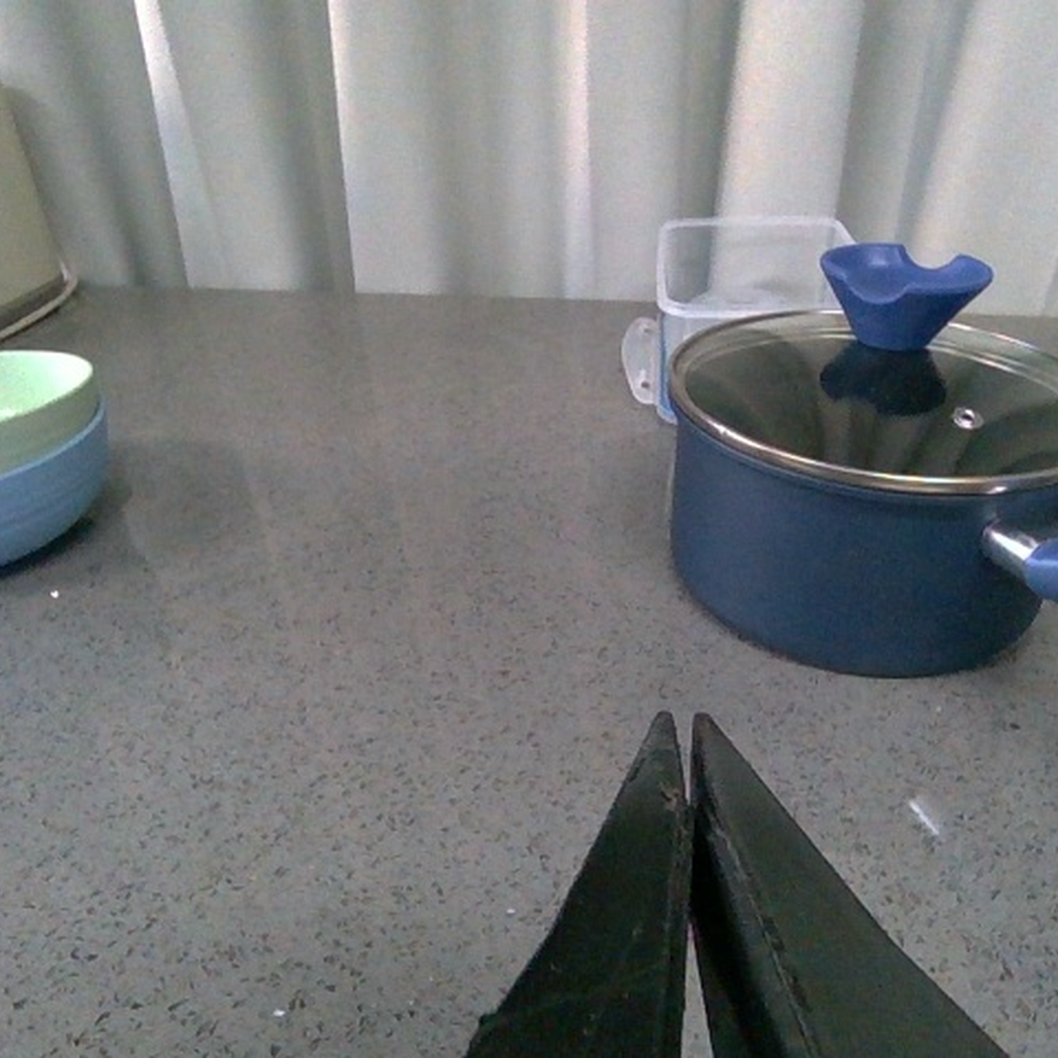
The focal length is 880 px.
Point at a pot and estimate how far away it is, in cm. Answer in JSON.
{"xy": [878, 483], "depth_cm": 28.2}
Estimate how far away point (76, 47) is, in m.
0.673
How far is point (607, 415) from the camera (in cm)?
53.4
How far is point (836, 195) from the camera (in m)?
0.672
